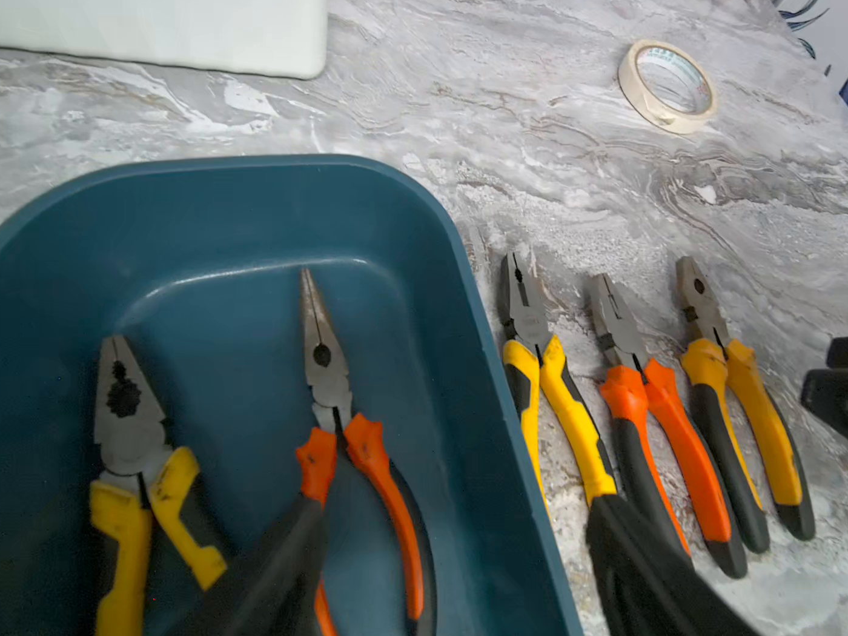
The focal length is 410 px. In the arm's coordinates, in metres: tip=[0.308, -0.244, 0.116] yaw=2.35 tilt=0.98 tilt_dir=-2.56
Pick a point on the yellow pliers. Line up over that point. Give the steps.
Yellow pliers: pixel (148, 483)
Spot straight below the gripper: (398, 519)
Gap right in the image ~ -0.094 m
Gap up in the image ~ 0.011 m
Image right, in the arm's axes = (cos(yaw), sin(yaw)) = (cos(2.35), sin(2.35)) = (-0.703, 0.711)
Image up, in the arm's axes = (-sin(yaw), cos(yaw)) = (-0.711, -0.703)
Move = gap right * image right + gap up * image up = -0.094 * (-0.703, 0.711) + 0.011 * (-0.711, -0.703) = (0.058, -0.075) m
Goal = tip + move = (0.308, -0.244) + (0.058, -0.075) = (0.366, -0.319) m
Distance to move = sqrt(0.058**2 + (-0.075)**2) = 0.095 m
Lined up to begin with (within 0.02 m)? 0.095 >= 0.02, so no
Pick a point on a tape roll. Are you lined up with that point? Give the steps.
Tape roll: pixel (665, 84)
Spot straight below the gripper: (398, 519)
Gap right in the image ~ 0.233 m
Gap up in the image ~ 0.342 m
Image right, in the arm's axes = (cos(yaw), sin(yaw)) = (cos(2.35), sin(2.35)) = (-0.703, 0.711)
Image up, in the arm's axes = (-sin(yaw), cos(yaw)) = (-0.711, -0.703)
Move = gap right * image right + gap up * image up = 0.233 * (-0.703, 0.711) + 0.342 * (-0.711, -0.703) = (-0.407, -0.075) m
Goal = tip + move = (0.308, -0.244) + (-0.407, -0.075) = (-0.099, -0.319) m
Distance to move = sqrt((-0.407)**2 + (-0.075)**2) = 0.414 m
Lined up (within 0.02 m)? 0.414 >= 0.02, so no
